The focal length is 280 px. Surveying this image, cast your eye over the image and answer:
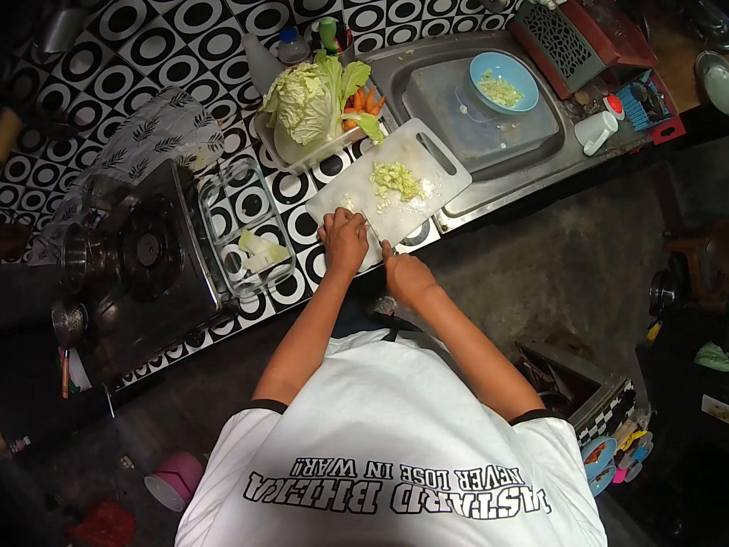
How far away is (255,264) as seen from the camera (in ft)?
1.935

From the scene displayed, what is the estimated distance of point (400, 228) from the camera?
0.582 meters

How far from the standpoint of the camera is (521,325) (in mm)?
1375

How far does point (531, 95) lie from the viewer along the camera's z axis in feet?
1.641

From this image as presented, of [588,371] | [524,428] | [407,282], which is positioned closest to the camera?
[524,428]

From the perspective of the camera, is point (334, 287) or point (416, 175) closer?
point (334, 287)

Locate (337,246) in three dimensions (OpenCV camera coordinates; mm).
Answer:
(-50, -50, 517)

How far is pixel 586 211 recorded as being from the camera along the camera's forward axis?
1.317m

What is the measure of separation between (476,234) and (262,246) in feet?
3.688

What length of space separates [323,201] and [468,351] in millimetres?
419

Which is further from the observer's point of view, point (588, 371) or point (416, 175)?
point (588, 371)

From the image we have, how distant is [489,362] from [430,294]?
0.448 feet

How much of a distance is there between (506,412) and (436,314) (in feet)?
0.573

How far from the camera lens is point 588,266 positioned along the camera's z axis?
1.365 m

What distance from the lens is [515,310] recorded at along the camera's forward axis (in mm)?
1379

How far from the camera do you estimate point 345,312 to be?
86.8 cm

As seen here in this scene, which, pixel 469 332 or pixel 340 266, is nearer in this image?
pixel 469 332

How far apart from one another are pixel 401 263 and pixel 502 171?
0.380 meters

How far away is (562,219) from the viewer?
1339 mm

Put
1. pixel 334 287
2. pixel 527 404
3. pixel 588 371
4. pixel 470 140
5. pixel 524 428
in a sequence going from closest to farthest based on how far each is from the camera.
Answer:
pixel 524 428, pixel 527 404, pixel 334 287, pixel 470 140, pixel 588 371

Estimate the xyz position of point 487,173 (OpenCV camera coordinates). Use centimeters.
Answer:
(29.1, -24.0, 59.3)

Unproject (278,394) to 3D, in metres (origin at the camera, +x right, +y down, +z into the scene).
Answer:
(-0.112, 0.155, 0.326)

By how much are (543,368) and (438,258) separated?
77.9 cm
